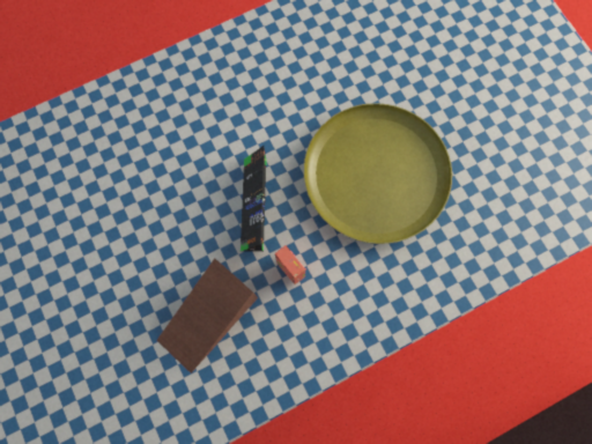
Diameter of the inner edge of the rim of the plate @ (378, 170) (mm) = 208 millimeters
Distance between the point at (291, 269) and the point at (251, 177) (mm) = 159 millimeters
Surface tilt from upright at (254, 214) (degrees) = 32 deg
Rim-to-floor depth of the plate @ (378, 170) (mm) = 15 millimeters
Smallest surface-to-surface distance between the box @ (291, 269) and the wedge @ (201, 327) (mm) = 50 millimeters
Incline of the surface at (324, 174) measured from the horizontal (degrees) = 0 deg
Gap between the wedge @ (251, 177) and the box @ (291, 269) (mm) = 25 millimeters
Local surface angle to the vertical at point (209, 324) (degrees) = 61 deg
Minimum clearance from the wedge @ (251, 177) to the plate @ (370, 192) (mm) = 55 millimeters
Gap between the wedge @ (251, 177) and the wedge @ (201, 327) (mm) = 32 millimeters
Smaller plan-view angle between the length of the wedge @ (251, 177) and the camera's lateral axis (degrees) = 89 deg
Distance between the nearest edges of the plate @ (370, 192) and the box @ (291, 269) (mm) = 70 millimeters
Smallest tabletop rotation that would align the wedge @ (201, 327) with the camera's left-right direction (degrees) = 49 deg
